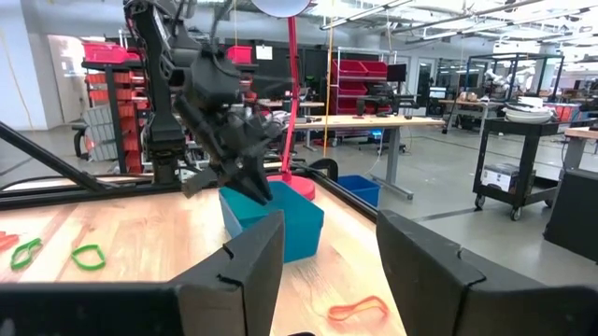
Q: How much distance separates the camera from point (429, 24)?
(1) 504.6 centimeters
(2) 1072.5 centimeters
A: (1)
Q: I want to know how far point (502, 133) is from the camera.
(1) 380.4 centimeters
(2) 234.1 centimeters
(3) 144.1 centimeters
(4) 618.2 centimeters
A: (2)
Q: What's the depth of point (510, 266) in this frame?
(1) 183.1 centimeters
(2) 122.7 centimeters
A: (1)
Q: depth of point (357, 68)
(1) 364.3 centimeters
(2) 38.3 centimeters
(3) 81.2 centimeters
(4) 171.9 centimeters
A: (1)
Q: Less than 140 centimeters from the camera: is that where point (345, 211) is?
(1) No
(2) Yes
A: (2)
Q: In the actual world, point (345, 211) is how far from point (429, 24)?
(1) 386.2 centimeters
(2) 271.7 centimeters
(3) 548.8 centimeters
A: (3)
